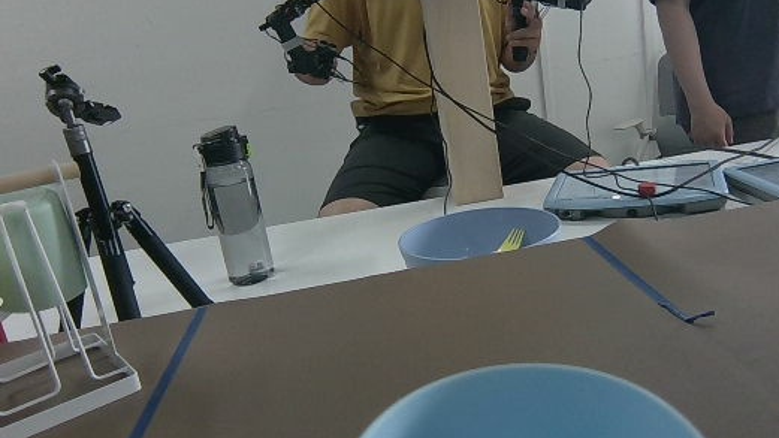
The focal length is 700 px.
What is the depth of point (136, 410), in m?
0.51
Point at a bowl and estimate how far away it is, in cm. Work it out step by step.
Location: (470, 233)
Edge pixels: (399, 247), (556, 216)
Apparent size = √((556 − 399)² + (247 − 216)²) = 160 px
True size ≈ 19.6 cm
Distance from the camera = focal length × true size ÷ apparent size = 700 × 19.6 ÷ 160 = 85.8 cm
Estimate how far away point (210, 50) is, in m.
2.34
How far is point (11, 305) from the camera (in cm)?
52.1
